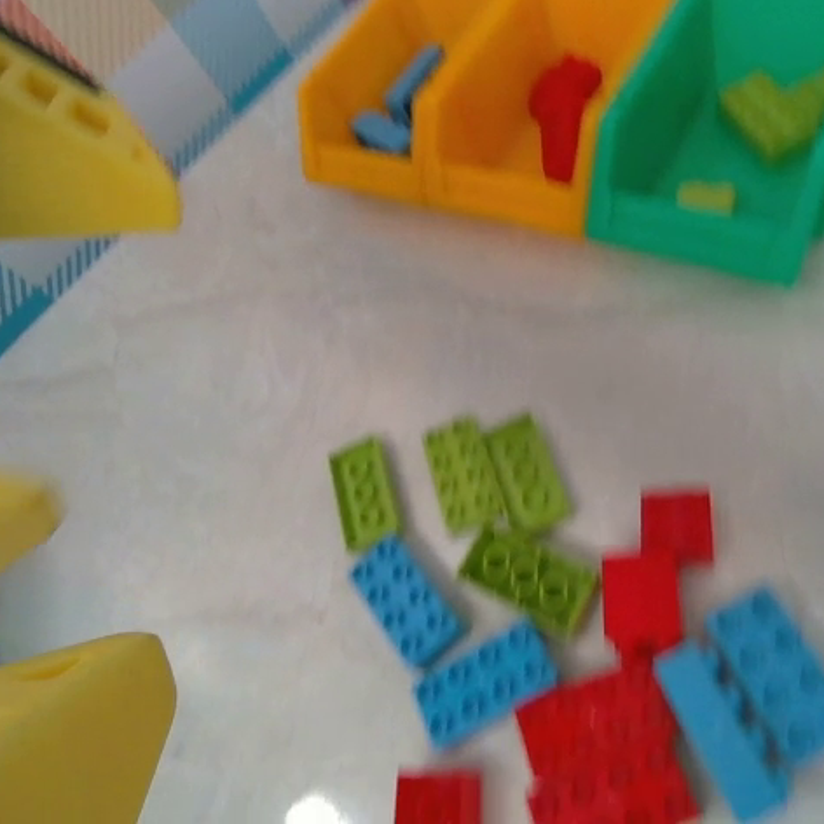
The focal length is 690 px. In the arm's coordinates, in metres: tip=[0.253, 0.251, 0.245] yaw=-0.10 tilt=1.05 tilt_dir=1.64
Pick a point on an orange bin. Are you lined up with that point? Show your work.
Orange bin: pixel (491, 191)
Spot straight below the gripper: (664, 777)
Gap right in the picture ≈ -0.062 m
Gap up in the picture ≈ 0.321 m
Picture right, in the arm's axes = (cos(yaw), sin(yaw)) = (cos(-0.10), sin(-0.10)) = (0.995, -0.100)
Picture up, in the arm's axes = (-sin(yaw), cos(yaw)) = (0.100, 0.995)
Move = gap right * picture right + gap up * picture up = -0.062 * (0.995, -0.100) + 0.321 * (0.100, 0.995) = (-0.030, 0.326) m
New position = tip + move = (0.253, 0.251) + (-0.030, 0.326) = (0.223, 0.577) m
Length of the move = sqrt((-0.030)^2 + 0.326^2) = 0.327 m
Lined up (within 0.02 m)? 0.327 >= 0.02, so no
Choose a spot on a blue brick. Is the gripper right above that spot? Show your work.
Blue brick: pixel (466, 693)
Spot straight below the gripper: (664, 777)
Gap right in the picture ≈ -0.082 m
Gap up in the picture ≈ 0.035 m
Picture right, in the arm's axes = (cos(yaw), sin(yaw)) = (cos(-0.10), sin(-0.10)) = (0.995, -0.100)
Picture up, in the arm's axes = (-sin(yaw), cos(yaw)) = (0.100, 0.995)
Move = gap right * picture right + gap up * picture up = -0.082 * (0.995, -0.100) + 0.035 * (0.100, 0.995) = (-0.078, 0.043) m
New position = tip + move = (0.253, 0.251) + (-0.078, 0.043) = (0.175, 0.294) m
Length of the move = sqrt((-0.078)^2 + 0.043^2) = 0.089 m
Lined up (within 0.02 m)? 0.089 >= 0.02, so no
